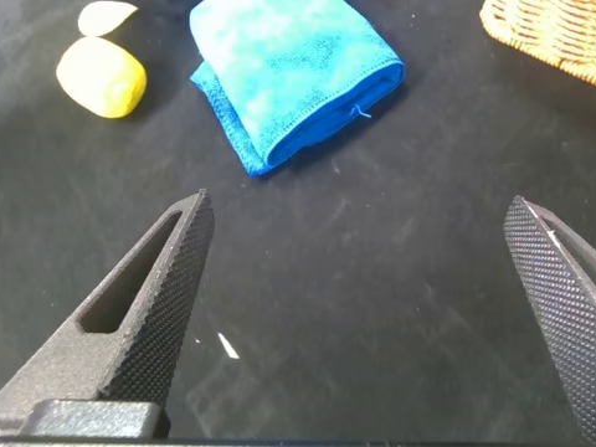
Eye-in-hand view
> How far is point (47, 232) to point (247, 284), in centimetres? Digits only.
22.2
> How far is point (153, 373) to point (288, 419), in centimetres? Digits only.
16.3
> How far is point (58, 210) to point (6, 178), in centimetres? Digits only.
10.3
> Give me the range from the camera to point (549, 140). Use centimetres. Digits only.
22.0
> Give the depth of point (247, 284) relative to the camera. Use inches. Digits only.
10.7
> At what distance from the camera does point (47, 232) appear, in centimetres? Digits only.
37.9
